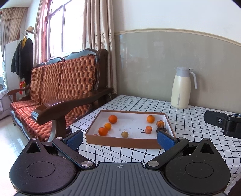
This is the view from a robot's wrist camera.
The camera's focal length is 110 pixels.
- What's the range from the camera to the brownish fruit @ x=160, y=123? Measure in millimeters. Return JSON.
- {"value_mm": 492}
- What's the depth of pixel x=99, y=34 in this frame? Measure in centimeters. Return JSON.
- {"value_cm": 85.9}
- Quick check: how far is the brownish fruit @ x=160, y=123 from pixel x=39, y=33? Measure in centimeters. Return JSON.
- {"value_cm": 225.5}
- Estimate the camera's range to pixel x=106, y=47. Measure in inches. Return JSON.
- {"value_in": 34.8}
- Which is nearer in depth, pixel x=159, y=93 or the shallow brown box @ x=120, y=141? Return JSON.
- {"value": "shallow brown box @ x=120, y=141"}
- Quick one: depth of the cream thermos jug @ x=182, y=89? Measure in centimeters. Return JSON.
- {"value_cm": 65.0}
